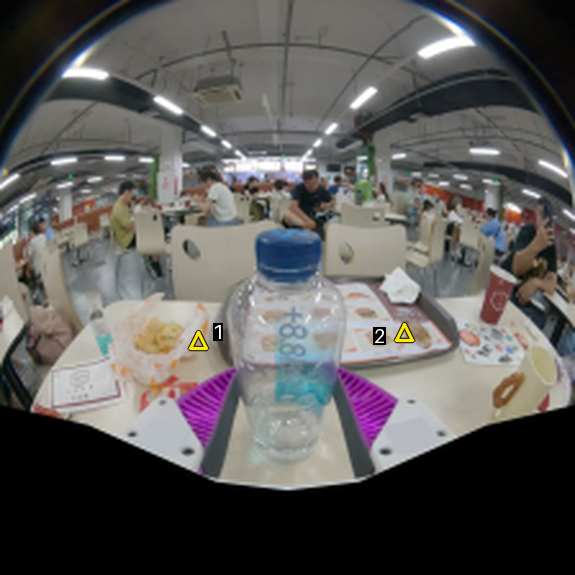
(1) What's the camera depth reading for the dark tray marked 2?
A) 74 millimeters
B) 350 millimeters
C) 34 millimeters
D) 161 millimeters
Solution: B)
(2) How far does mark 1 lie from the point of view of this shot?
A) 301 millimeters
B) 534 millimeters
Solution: A)
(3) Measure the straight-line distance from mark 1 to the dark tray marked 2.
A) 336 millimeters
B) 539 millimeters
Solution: A)
